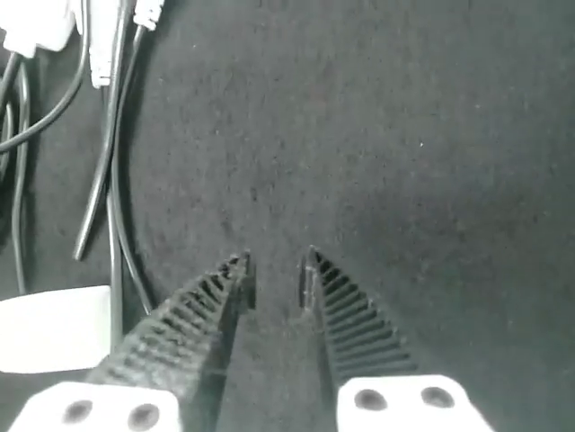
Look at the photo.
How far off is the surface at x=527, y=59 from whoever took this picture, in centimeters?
roughly 16.6 cm

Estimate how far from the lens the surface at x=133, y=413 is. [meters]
roughly 0.073 m

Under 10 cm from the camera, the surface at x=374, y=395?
yes

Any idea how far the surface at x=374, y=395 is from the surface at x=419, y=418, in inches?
roughly 0.3 in

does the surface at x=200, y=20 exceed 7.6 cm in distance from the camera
yes

